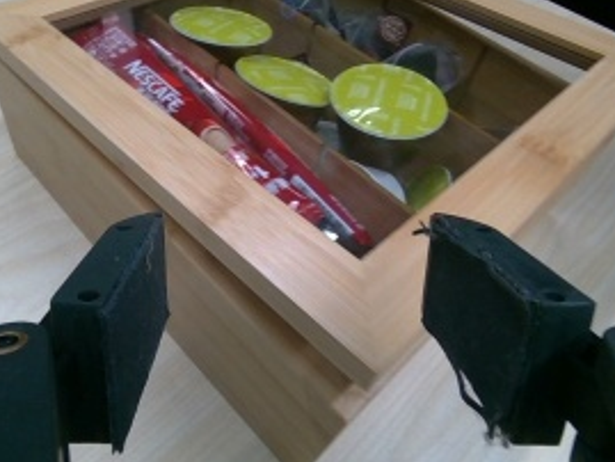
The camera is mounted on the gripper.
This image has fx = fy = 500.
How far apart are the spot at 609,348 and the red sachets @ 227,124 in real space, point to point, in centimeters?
Estimated: 17.2 cm.
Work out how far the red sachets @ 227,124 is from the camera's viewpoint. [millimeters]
About 212 mm.
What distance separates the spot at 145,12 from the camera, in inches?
It's 9.9 in away.
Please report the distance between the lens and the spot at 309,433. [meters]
0.166 m from the camera.
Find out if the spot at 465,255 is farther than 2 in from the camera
yes
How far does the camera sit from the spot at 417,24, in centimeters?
Approximately 30.2 cm.
